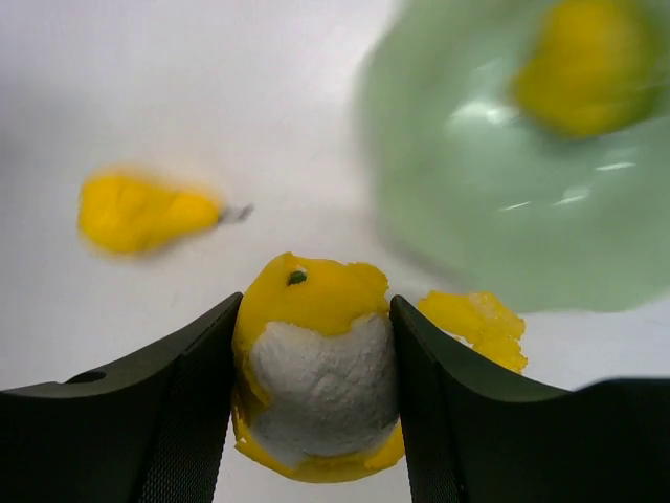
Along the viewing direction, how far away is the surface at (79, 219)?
Roughly 27.4 centimetres
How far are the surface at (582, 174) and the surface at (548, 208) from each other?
Roughly 3.0 centimetres
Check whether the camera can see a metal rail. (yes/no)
No
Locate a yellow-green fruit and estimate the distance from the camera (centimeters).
(592, 65), 21.1 centimetres
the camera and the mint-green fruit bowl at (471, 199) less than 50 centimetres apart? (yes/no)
Yes
